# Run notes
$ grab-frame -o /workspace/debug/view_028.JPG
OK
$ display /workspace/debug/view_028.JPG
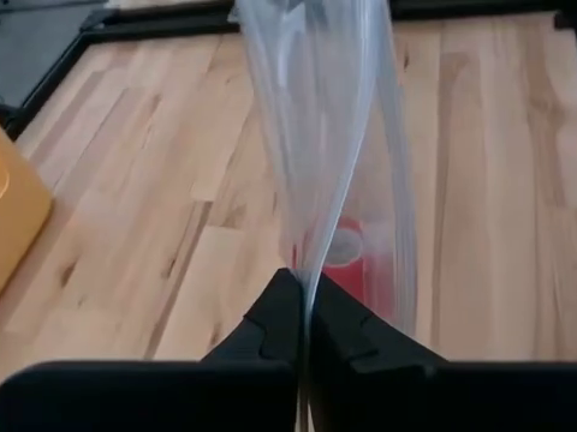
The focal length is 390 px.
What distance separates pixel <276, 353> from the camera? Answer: 6.0 centimeters.
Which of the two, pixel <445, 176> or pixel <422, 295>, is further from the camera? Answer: Pixel <445, 176>.
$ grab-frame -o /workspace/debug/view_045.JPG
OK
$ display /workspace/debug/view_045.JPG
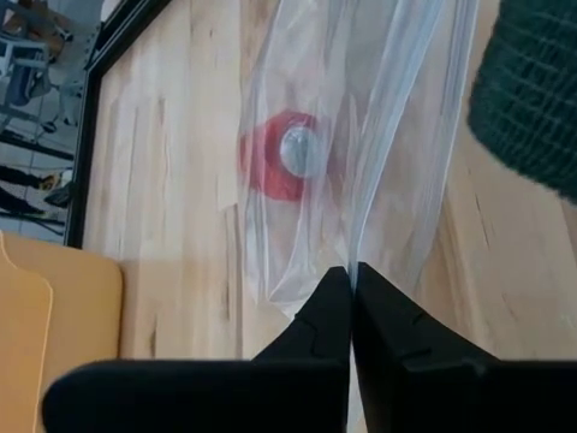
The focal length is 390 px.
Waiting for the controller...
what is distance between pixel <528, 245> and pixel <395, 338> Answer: 14.8 centimeters.
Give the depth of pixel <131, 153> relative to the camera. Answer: 52.7 centimeters.
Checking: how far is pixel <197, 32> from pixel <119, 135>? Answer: 20.0 centimeters.
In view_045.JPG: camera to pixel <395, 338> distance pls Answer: 6.5 centimeters.
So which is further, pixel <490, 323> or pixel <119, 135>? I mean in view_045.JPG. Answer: Pixel <119, 135>.
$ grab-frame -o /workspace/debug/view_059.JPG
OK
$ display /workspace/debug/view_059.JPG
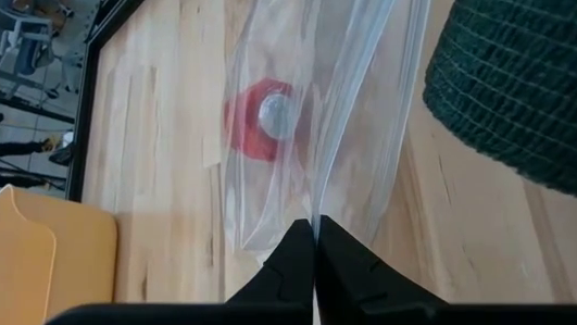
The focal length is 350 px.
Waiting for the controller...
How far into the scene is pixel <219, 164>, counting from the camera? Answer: 33.9 centimeters.
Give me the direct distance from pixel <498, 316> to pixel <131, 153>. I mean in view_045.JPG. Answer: 48.2 centimeters.
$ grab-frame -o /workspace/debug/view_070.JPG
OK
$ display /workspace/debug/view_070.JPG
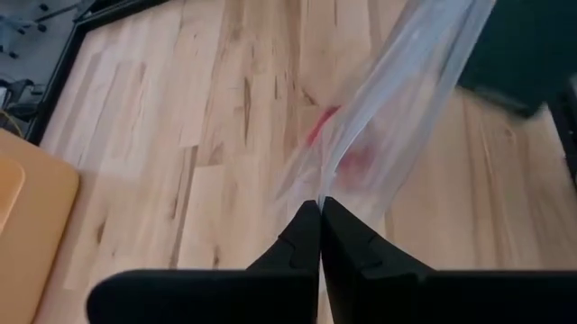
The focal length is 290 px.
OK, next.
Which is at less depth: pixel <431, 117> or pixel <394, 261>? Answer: Pixel <394, 261>.
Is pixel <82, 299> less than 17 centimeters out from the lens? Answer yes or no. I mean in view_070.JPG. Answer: No.
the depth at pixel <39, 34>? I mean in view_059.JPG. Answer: 339.5 centimeters.
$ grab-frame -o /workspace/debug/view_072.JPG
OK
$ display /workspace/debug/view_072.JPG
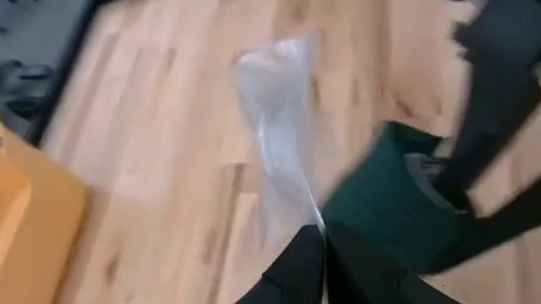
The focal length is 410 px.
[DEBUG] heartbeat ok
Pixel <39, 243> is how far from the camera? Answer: 42.1 centimeters.
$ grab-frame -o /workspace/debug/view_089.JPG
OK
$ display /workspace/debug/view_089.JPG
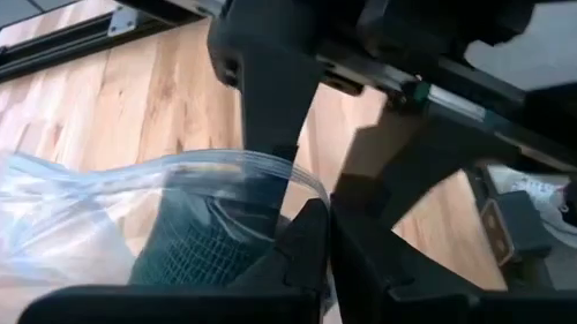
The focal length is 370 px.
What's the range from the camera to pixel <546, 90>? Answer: 11.4 centimeters.
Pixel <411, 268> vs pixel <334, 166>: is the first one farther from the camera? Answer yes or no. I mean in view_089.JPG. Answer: No.
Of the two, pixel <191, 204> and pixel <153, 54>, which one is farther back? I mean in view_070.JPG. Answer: Pixel <153, 54>.
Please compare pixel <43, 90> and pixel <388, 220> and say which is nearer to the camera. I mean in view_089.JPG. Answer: Pixel <388, 220>.
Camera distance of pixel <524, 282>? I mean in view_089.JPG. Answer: 27.3 centimeters.
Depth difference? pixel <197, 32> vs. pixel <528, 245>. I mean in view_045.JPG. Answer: 28.6 centimeters.
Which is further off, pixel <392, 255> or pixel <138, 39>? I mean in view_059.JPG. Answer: Pixel <138, 39>.
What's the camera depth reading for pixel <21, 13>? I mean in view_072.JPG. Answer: 349.3 centimeters.
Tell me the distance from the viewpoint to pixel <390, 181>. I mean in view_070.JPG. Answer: 27.8 centimeters.
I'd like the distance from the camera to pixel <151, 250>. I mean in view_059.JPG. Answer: 38.6 centimeters.
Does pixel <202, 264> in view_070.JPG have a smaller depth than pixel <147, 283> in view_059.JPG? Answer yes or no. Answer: Yes.
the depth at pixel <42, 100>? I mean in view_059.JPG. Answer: 343.0 centimeters.
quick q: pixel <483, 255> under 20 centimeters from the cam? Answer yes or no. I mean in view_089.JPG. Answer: No.
